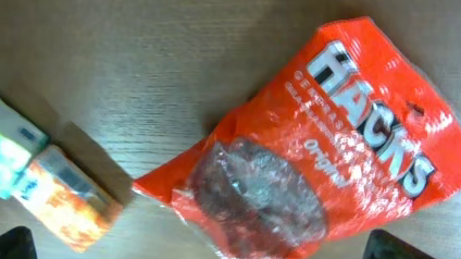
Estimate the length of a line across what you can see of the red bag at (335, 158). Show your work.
True size ≈ 13.7 cm
Endpoints: (219, 255), (428, 82)
Size in pixels = √((428 − 219)² + (255 − 82)²) = 271 px
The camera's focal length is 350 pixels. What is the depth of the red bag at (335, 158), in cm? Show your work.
Depth = focal length × true size ÷ size in pixels = 350 × 13.7 ÷ 271 = 17.7 cm
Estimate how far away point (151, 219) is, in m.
0.275
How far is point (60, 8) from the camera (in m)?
0.219
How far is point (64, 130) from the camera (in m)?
0.264
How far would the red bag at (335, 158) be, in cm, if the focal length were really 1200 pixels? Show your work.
Depth = focal length × true size ÷ size in pixels = 1200 × 13.7 ÷ 271 = 60.7 cm
